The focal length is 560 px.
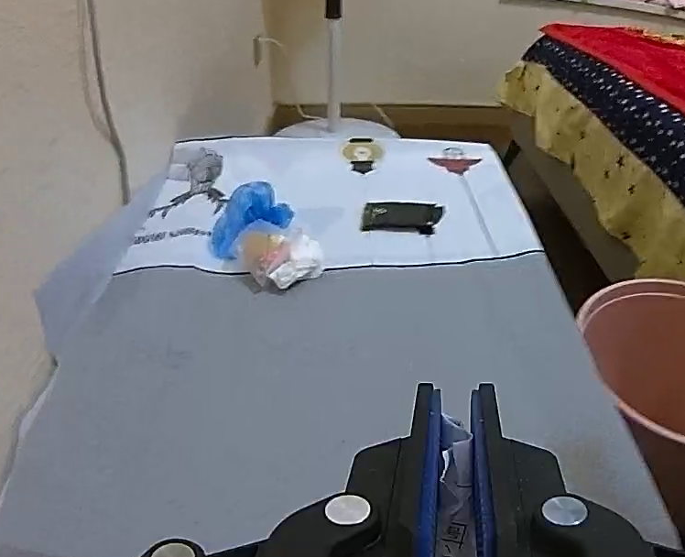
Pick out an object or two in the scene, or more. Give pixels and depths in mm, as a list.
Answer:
- blue bag [249,217]: 626 mm

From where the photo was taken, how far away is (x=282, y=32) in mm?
1670

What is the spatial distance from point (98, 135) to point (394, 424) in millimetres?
428

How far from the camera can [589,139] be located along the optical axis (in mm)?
934

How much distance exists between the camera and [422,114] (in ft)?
5.993

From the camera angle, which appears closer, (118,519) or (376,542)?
(376,542)

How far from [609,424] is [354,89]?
1592mm

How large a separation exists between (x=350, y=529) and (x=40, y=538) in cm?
35.5

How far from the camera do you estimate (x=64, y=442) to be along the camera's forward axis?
0.389 metres

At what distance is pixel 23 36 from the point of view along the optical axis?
0.385 m

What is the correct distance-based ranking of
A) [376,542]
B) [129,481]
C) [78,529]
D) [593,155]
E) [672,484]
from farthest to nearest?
[593,155], [672,484], [129,481], [78,529], [376,542]

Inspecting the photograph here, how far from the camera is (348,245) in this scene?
2.033 feet

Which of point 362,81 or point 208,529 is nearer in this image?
point 208,529

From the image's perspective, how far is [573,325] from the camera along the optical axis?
0.481m

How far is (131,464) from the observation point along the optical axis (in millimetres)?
380

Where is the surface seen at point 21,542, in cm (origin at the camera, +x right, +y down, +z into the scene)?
(-23.1, 17.8, 31.3)

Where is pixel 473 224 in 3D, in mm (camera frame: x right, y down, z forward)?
(151, -62, 638)

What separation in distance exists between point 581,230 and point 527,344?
24.21 inches
